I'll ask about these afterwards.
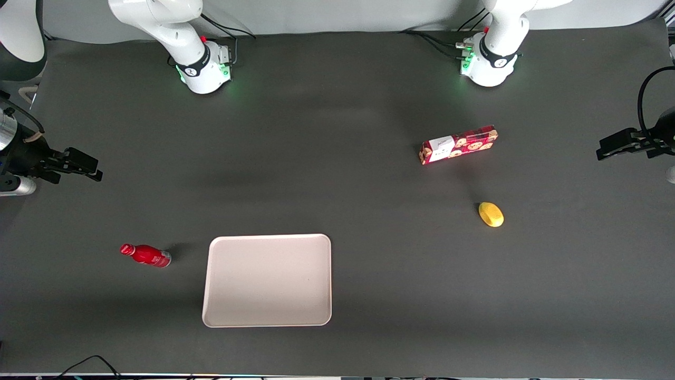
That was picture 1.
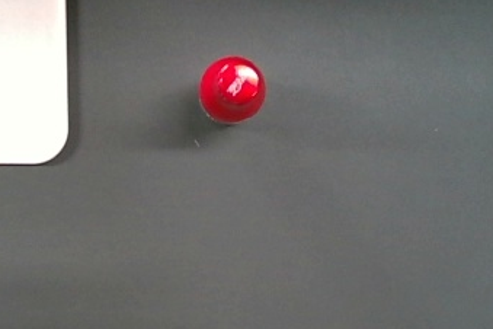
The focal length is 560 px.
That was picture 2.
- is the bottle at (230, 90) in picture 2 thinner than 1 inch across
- Nope
